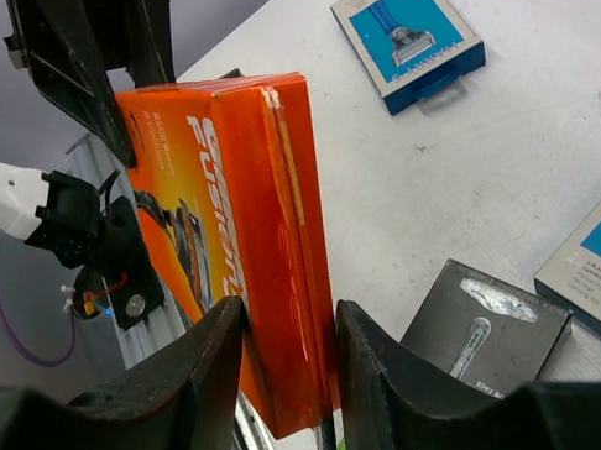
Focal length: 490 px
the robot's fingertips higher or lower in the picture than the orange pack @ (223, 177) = lower
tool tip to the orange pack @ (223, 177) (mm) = 47
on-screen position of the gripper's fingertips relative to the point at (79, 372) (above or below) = above
